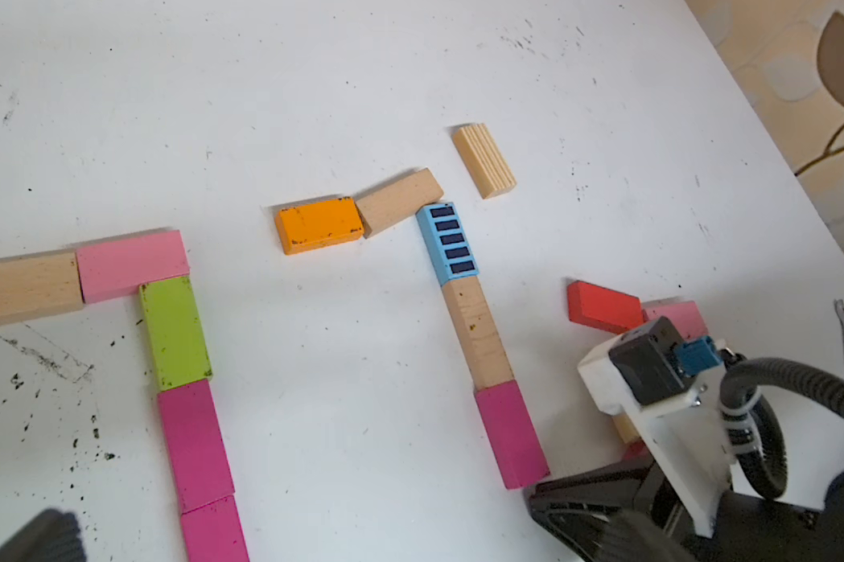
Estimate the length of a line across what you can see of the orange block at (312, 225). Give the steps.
Physical span ≈ 5.9 cm
Edge pixels: (279, 233), (360, 215)
Span in pixels = √((360 − 279)² + (233 − 215)²) = 83 px
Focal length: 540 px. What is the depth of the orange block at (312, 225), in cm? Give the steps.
Depth = focal length × physical span / span in pixels = 540 × 5.9 / 83 = 38.4 cm
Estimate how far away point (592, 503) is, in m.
0.321
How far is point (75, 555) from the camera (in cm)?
9.4
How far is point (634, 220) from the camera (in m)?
0.498
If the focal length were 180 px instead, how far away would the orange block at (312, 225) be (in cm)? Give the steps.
Depth = focal length × physical span / span in pixels = 180 × 5.9 / 83 = 12.8 cm
